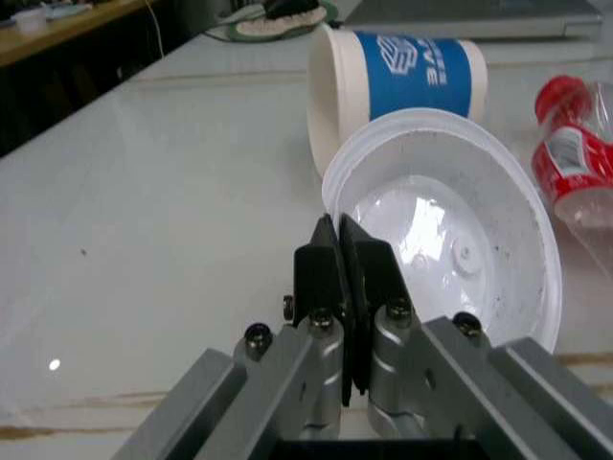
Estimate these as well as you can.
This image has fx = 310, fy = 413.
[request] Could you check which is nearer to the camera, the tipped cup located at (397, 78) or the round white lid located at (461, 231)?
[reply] The round white lid.
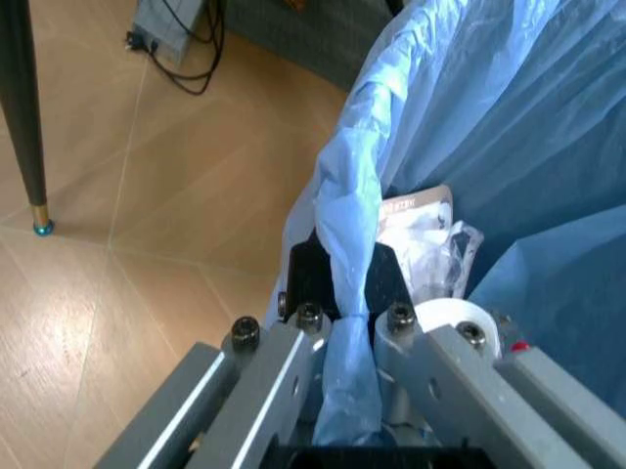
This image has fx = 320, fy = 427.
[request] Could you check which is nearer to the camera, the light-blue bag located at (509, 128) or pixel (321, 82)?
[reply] The light-blue bag located at (509, 128).
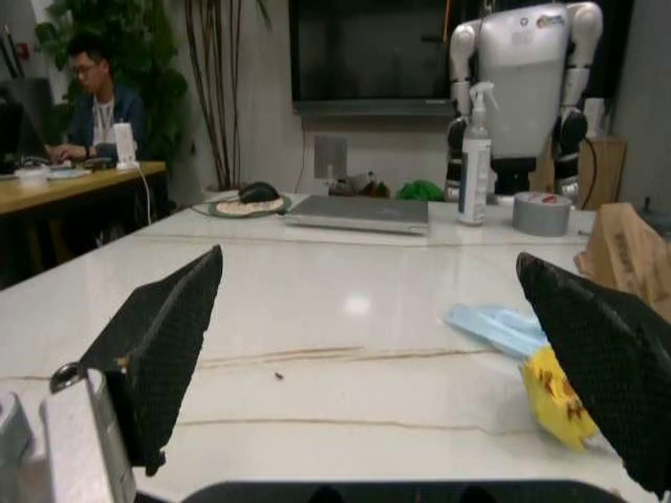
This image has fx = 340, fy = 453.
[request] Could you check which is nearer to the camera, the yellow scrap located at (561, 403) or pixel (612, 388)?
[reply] Pixel (612, 388).
